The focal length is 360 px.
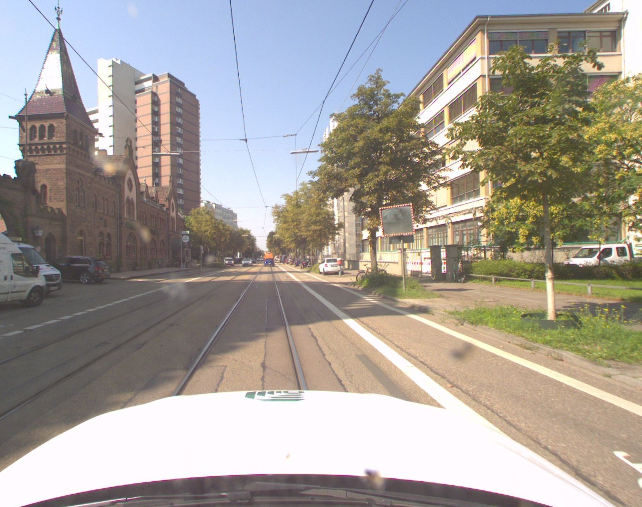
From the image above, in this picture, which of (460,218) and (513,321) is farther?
(460,218)

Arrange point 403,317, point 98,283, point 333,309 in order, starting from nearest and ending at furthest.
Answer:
1. point 403,317
2. point 333,309
3. point 98,283

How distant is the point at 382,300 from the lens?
1346cm

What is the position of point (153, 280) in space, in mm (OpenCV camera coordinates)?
(-12426, 1962, 25390)

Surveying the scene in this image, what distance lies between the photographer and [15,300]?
34.8 feet

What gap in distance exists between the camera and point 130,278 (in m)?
25.8

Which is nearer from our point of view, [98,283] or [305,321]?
[305,321]

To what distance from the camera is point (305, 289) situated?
56.6 feet

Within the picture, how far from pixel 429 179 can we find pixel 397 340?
13630 mm

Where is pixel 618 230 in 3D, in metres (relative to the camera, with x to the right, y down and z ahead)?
(11.17, -0.88, 15.71)

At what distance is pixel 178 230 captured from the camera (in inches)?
2143

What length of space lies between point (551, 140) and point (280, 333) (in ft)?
19.4

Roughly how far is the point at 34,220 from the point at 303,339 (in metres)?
23.5

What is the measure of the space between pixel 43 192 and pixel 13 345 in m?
24.4

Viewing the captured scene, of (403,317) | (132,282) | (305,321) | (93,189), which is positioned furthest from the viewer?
(93,189)

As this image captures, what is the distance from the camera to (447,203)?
130 ft

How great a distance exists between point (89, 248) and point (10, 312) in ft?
62.3

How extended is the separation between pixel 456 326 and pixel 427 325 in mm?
659

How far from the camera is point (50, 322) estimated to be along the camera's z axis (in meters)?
8.31

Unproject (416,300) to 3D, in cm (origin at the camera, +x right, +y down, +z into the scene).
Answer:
(303, 153, 1256)

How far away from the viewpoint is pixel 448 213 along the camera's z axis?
39.3m

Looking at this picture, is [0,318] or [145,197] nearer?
[0,318]

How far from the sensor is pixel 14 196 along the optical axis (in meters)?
19.8
